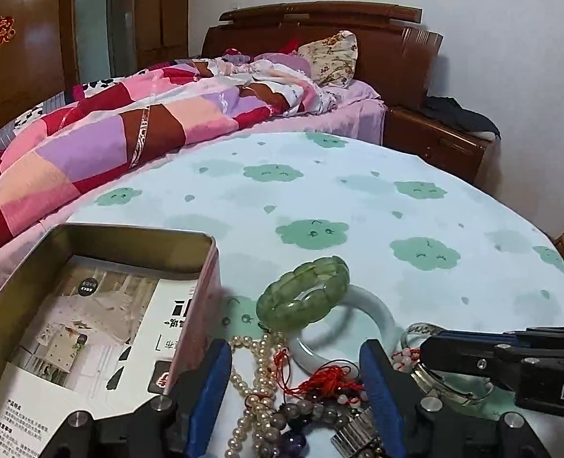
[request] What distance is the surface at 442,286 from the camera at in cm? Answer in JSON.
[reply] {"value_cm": 21.6}
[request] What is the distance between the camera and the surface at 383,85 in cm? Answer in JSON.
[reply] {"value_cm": 140.0}
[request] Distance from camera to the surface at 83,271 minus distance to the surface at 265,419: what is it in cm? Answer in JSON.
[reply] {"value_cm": 7.8}
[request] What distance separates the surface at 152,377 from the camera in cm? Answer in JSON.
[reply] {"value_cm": 14.7}
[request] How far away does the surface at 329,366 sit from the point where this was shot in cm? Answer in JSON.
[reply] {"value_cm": 14.9}
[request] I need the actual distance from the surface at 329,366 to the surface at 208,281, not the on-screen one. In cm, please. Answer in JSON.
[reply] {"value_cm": 8.5}
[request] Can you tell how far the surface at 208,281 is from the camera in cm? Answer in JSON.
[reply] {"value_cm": 16.9}
